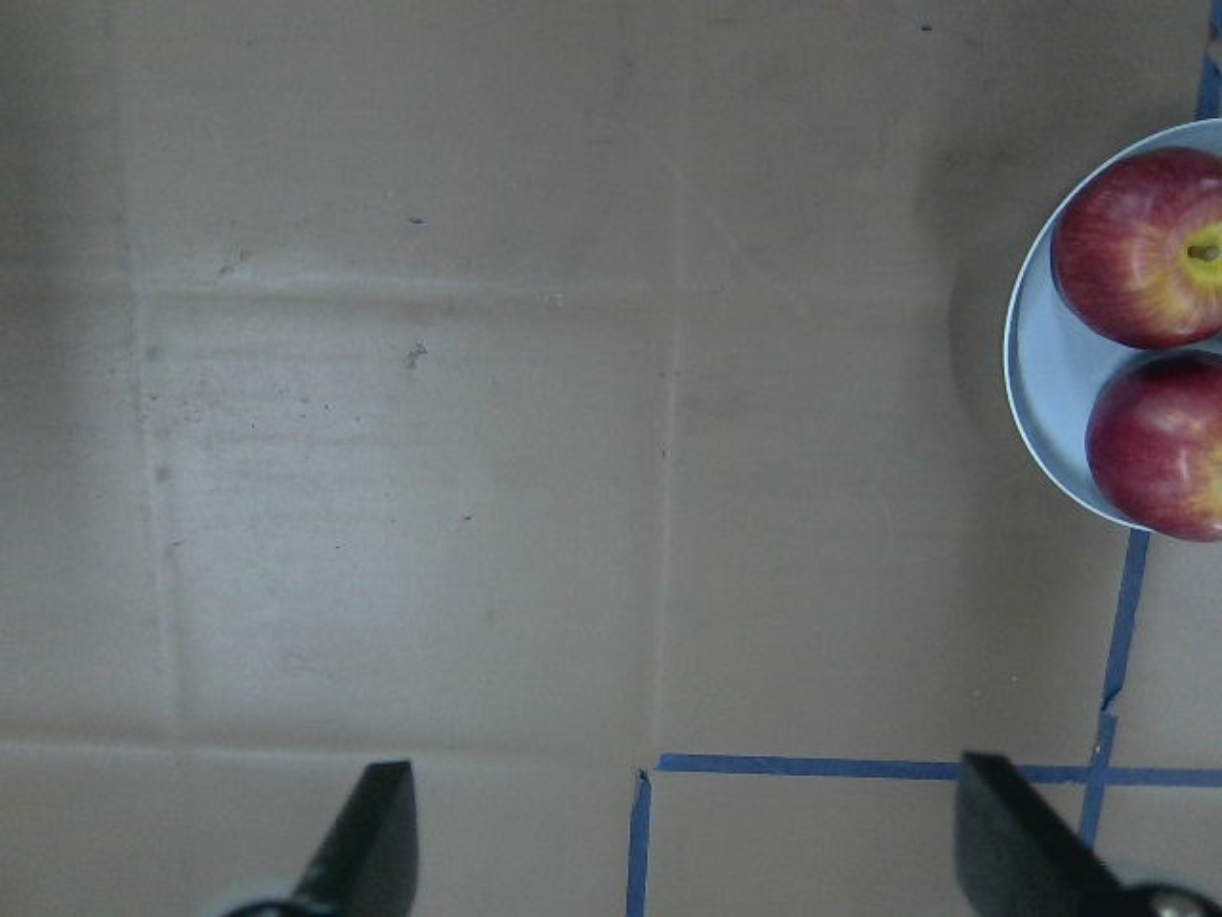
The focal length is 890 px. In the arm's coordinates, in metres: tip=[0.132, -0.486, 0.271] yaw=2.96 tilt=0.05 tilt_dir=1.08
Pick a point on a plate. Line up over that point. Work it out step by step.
Plate: at (1058, 363)
Spot straight below the gripper: (648, 491)
Error right in the picture ≈ 0.190 m
Error up in the picture ≈ 0.057 m
Picture right, in the arm's axes = (cos(yaw), sin(yaw)) = (cos(2.96), sin(2.96)) = (-0.984, 0.181)
Picture up, in the arm's axes = (-sin(yaw), cos(yaw)) = (-0.181, -0.984)
Move = error right · picture right + error up · picture up = 0.190 · (-0.984, 0.181) + 0.057 · (-0.181, -0.984) = (-0.197, -0.022) m
New position = tip + move = (0.132, -0.486) + (-0.197, -0.022) = (-0.065, -0.508) m
Length of the move = √((-0.197)² + (-0.022)²) = 0.198 m
Lined up before moving (within 0.02 m)? 0.198 ≥ 0.02, so no
